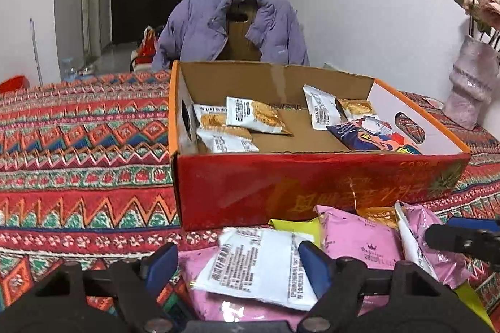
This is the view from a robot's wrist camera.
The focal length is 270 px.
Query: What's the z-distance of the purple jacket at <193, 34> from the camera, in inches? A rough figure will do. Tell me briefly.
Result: The depth of the purple jacket at <193, 34> is 38 inches.
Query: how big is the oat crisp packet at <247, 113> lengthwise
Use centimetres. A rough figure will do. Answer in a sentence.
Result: The actual length of the oat crisp packet at <247, 113> is close to 7 centimetres.
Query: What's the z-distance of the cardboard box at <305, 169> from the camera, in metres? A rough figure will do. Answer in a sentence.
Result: Seen from the camera, the cardboard box at <305, 169> lies at a depth of 0.18 metres.
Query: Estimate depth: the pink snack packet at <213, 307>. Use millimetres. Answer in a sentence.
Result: The pink snack packet at <213, 307> is at a depth of 128 millimetres.
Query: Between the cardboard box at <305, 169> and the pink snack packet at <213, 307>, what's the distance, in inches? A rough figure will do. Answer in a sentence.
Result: A string stretched from the cardboard box at <305, 169> to the pink snack packet at <213, 307> would measure 4 inches.
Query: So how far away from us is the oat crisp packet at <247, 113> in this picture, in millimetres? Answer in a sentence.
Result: In this image, the depth of the oat crisp packet at <247, 113> is roughly 325 millimetres.
